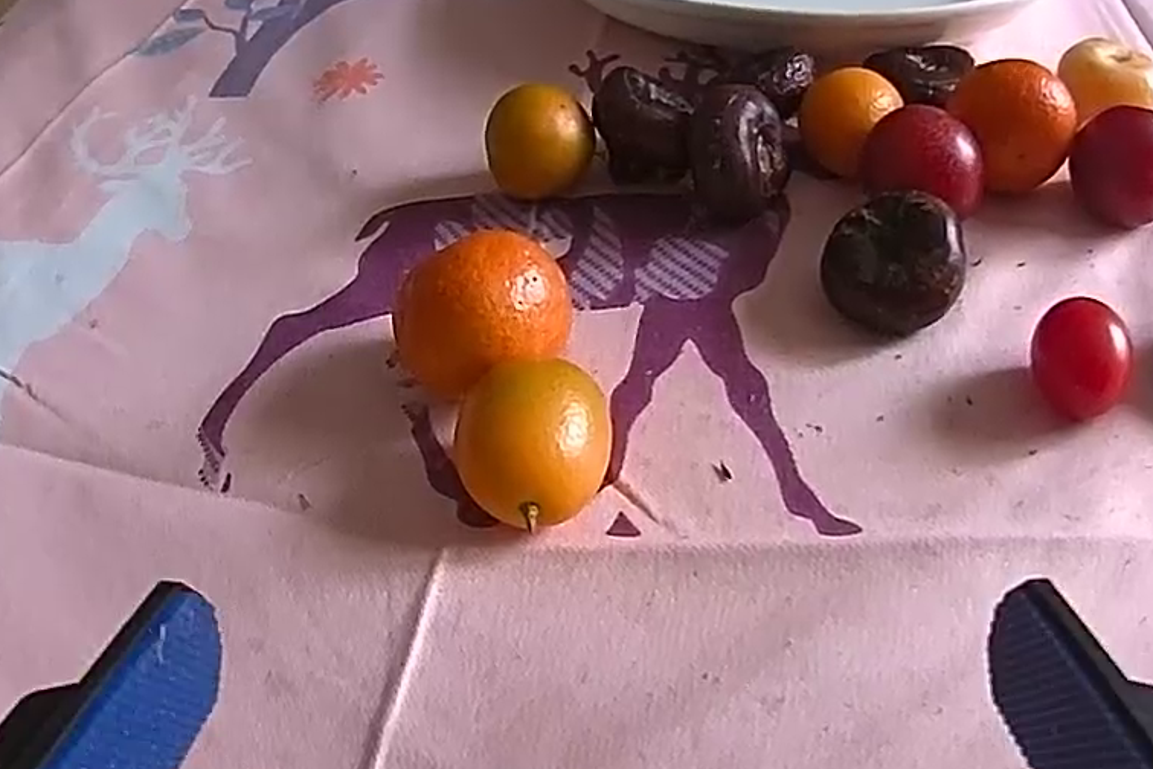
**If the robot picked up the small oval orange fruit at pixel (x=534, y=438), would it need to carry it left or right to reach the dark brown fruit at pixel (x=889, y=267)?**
right

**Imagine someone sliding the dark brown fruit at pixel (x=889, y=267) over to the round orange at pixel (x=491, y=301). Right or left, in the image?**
left

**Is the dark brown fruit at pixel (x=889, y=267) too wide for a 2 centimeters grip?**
yes

